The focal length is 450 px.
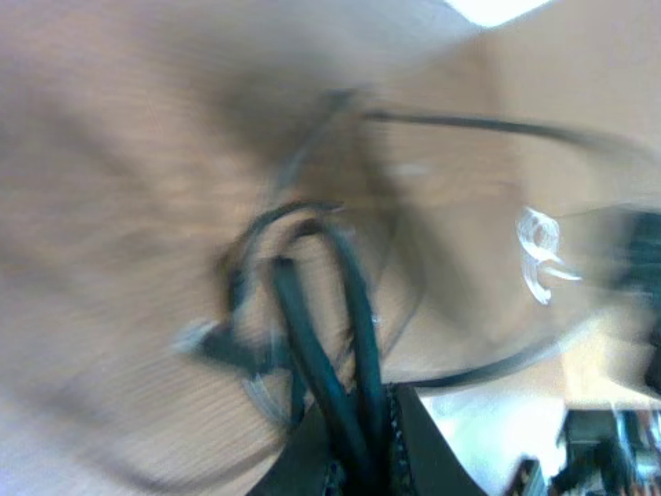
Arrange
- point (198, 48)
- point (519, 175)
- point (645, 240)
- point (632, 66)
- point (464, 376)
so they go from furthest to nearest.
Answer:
point (519, 175)
point (632, 66)
point (464, 376)
point (198, 48)
point (645, 240)

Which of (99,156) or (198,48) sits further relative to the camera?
(198,48)

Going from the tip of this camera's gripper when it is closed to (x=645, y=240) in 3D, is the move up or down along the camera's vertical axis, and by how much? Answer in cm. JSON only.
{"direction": "up", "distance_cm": 3.6}

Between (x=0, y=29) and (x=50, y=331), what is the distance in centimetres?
13.9

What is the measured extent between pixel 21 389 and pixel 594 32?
0.968 metres

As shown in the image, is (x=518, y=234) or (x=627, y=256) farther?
(x=518, y=234)

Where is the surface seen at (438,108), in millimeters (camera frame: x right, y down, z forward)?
(151, -195, 611)

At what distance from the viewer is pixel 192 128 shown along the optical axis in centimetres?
28.6

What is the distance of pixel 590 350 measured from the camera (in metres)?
0.855

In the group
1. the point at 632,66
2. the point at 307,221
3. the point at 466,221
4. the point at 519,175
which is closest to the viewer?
the point at 307,221

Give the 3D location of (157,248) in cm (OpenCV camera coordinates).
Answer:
(-9.4, 0.0, 25.4)

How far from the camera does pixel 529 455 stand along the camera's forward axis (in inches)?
25.50

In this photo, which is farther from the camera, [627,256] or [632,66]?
[632,66]

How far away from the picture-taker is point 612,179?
31.38 inches

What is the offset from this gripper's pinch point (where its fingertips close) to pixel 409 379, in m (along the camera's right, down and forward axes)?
(0.070, 0.094, 0.333)

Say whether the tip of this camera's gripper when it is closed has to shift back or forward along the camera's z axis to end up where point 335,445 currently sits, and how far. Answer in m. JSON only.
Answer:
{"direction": "back", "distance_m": 0.023}

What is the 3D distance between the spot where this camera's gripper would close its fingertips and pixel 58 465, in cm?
17.3

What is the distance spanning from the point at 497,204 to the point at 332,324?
50.7 centimetres

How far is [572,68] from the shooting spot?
81.4 cm

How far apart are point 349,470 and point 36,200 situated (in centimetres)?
20.4

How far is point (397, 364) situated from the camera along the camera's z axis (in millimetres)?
415

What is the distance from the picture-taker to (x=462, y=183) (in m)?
0.625

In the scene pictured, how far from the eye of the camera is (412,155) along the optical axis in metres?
0.517

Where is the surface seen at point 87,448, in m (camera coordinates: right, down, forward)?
(-0.109, 0.090, 0.210)

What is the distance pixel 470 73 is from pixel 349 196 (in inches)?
19.20

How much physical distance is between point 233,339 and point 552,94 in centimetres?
83.0

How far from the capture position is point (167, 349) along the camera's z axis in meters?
0.247
